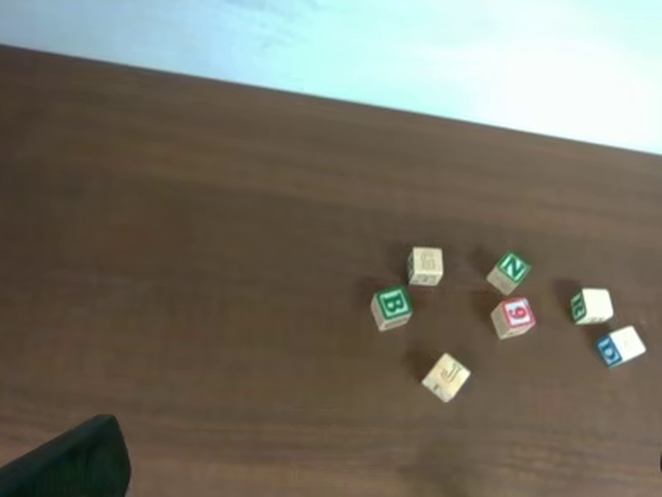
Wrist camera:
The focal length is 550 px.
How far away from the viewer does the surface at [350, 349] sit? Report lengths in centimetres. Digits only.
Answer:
53.9
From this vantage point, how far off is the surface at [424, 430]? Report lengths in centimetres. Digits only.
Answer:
50.6
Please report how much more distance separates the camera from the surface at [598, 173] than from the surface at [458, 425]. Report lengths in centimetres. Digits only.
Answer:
16.1
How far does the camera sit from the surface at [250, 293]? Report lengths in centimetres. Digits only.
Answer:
55.8
